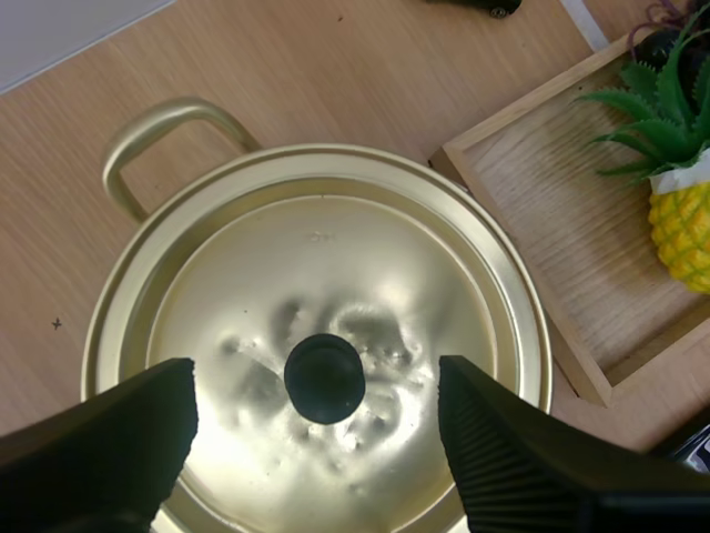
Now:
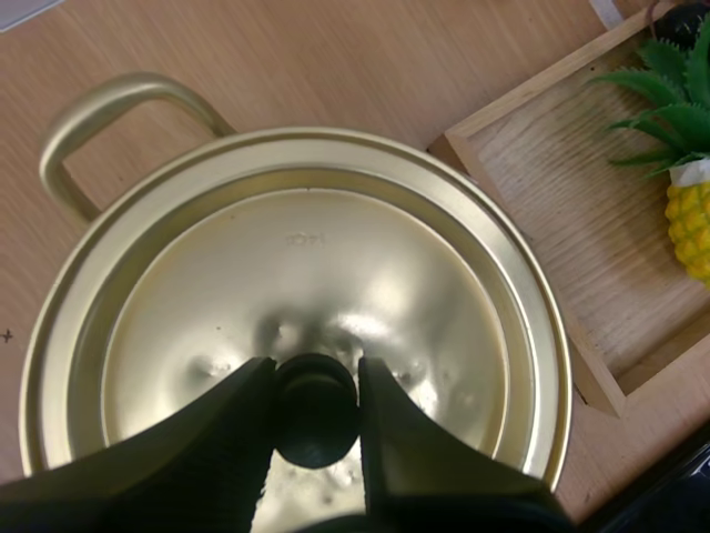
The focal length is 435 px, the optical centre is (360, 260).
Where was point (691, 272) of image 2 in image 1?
[673, 273]
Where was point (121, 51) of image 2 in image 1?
[159, 77]
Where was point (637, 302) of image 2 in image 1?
[624, 301]
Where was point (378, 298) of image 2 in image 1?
[383, 289]
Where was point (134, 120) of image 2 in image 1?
[169, 136]
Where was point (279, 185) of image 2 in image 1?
[296, 191]
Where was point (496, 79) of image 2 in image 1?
[492, 98]
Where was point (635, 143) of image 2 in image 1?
[620, 155]
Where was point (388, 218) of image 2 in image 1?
[390, 219]
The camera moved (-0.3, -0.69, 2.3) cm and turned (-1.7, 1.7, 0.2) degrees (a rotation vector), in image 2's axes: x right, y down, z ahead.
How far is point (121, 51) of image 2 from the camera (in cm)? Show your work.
Match in image 1: (159, 77)
Lens distortion: small
With the camera's turn undone = (159, 77) rotated by (1.7, -1.7, -0.2) degrees = (140, 60)
Disparity in x = 140 - 121 = 19 px
Pixels from centre = 140 - 360 = -220 px
Depth = (focal length × move right - pixels from centre × move ahead) / disparity = (435 × (-0.3) - (-220) × 2.3) / 19 = (-130.5 - (-506)) / 19 = 375.5 / 19 = 19.8 cm
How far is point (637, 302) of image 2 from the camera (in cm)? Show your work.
Match in image 1: (624, 301)
Lens distortion: small
With the camera's turn undone = (624, 301) rotated by (1.7, -1.7, -0.2) degrees = (606, 287)
Disparity in x = 606 - 637 = -31 px
Pixels from centre = 606 - 360 = 246 px
Depth = (focal length × move right - pixels from centre × move ahead) / disparity = (435 × (-0.3) - 246 × 2.3) / (-31) = (-130.5 - 565.8) / (-31) = -696.3 / (-31) = 22.5 cm
